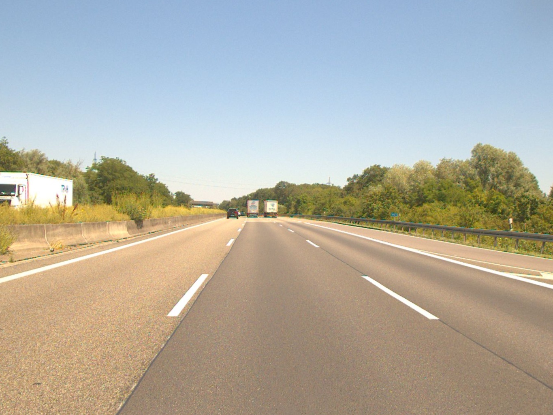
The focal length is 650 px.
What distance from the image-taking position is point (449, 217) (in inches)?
1812

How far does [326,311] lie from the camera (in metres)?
9.88

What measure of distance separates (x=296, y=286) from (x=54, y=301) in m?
4.70

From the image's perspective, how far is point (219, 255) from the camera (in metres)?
21.6

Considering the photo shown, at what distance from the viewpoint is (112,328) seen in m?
8.22

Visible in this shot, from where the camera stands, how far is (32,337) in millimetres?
7571

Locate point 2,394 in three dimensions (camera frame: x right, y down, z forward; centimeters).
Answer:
(-221, 144, 529)

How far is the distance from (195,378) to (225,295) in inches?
218

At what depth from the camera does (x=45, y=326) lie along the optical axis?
27.3 feet

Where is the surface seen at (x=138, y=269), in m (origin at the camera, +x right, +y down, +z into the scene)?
(-3.40, 1.45, 16.10)

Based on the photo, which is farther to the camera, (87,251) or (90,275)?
(87,251)

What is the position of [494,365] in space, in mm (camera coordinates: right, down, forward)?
(2153, 1495, 6475)

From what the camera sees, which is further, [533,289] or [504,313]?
[533,289]

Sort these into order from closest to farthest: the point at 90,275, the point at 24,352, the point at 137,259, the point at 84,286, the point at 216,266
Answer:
the point at 24,352
the point at 84,286
the point at 90,275
the point at 216,266
the point at 137,259

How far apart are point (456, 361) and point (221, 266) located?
10756 millimetres

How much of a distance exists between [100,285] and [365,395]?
328 inches

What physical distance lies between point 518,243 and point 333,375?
3040 cm

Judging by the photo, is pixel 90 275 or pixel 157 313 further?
pixel 90 275

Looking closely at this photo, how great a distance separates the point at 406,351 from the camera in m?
7.12

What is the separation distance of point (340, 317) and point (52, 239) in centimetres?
1660

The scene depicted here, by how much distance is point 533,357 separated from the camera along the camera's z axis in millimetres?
6892

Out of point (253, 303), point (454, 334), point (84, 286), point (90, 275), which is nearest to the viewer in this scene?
point (454, 334)

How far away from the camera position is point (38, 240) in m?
22.3
